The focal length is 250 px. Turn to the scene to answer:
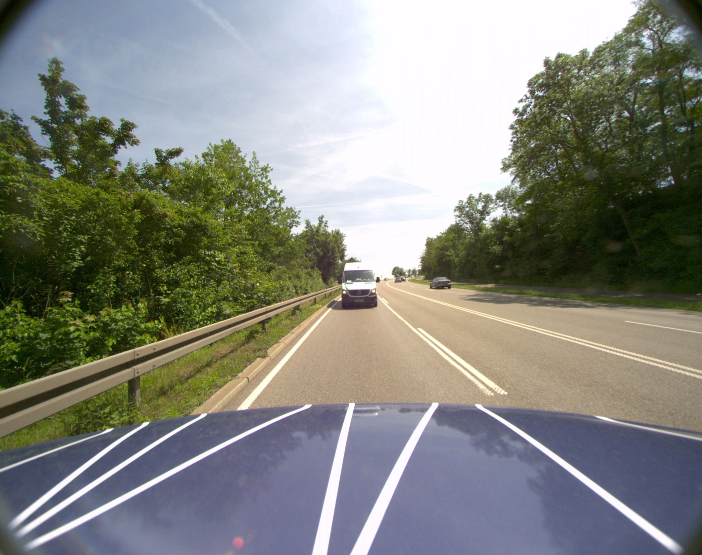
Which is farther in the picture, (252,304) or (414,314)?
(414,314)

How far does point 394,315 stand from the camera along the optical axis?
10.8 metres

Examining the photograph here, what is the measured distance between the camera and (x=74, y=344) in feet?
11.9

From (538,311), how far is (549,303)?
3.69 metres

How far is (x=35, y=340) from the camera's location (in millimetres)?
3335

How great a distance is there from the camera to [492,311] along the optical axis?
1107cm

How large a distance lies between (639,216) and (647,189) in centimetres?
354

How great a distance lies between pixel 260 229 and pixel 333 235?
821 inches

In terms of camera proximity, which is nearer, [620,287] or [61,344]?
[61,344]

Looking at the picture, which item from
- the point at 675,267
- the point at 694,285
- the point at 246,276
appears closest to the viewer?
the point at 246,276

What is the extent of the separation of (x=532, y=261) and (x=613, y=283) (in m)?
10.0

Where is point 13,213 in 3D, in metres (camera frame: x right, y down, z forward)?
(-5.22, -1.02, 3.79)

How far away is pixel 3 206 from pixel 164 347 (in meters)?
3.57

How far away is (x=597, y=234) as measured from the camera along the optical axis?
20.8 m

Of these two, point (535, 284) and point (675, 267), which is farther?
point (535, 284)

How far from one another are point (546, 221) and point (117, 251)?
3563 cm

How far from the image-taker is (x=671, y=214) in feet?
53.1

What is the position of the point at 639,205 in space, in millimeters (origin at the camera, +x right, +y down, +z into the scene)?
(23524, -6121, 20214)

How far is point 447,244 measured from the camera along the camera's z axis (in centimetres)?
6458

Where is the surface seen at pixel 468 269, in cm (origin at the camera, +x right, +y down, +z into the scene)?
(2362, -220, 5026)

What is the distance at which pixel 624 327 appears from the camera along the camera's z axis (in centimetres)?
716

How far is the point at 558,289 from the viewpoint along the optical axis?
2275 cm

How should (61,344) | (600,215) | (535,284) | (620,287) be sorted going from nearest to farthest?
(61,344) → (620,287) → (600,215) → (535,284)
